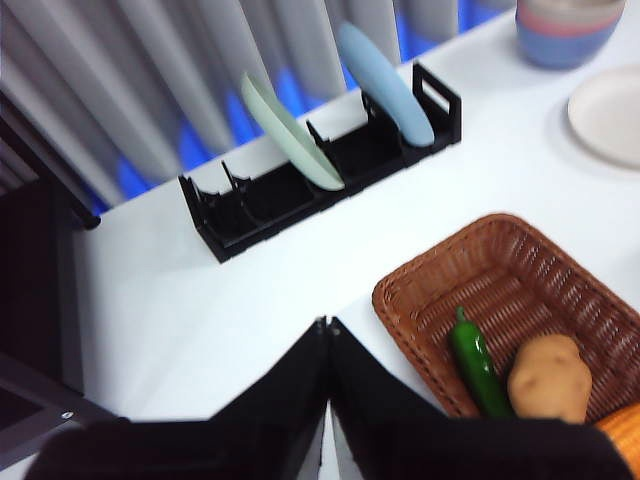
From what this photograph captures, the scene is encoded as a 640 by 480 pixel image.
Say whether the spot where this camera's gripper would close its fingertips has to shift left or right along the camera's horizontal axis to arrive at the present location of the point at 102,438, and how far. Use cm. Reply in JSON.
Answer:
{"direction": "left", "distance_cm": 2.7}

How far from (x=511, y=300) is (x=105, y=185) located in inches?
25.22

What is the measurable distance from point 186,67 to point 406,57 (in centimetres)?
41.1

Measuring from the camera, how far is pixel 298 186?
0.684m

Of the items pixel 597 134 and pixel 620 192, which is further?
pixel 597 134

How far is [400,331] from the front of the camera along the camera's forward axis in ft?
1.504

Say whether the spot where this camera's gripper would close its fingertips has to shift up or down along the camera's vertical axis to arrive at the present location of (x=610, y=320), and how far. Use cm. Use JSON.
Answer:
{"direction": "down", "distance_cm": 5.0}

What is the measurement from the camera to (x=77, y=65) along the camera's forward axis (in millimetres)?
621

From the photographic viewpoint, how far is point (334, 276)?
1.962ft

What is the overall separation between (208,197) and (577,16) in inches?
23.22

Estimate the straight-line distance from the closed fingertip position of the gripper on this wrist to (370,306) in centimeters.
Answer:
43.3

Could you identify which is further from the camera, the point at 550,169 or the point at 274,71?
the point at 274,71

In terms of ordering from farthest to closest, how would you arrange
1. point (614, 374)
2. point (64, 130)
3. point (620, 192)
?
1. point (64, 130)
2. point (620, 192)
3. point (614, 374)

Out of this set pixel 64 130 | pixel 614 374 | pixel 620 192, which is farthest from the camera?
pixel 64 130

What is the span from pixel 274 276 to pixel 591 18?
57.1 centimetres

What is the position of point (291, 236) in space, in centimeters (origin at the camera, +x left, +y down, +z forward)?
(5.2, -0.6, 65.5)

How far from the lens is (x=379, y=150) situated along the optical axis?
0.693m

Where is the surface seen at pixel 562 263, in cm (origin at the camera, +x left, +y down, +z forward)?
(-24.2, 2.3, 47.0)

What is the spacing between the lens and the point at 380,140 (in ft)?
2.318

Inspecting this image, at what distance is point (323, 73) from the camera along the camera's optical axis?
79.6 centimetres

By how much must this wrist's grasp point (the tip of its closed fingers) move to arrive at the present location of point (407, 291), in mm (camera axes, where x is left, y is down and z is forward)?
(-90, 31, 380)

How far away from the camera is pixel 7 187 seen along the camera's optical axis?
0.685 metres

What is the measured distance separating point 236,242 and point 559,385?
43.3cm

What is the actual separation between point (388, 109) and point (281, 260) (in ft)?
0.815

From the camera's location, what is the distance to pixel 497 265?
544 millimetres

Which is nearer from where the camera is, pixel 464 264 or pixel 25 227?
pixel 464 264

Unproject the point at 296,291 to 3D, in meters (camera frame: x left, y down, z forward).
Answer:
(0.041, 0.067, 0.596)
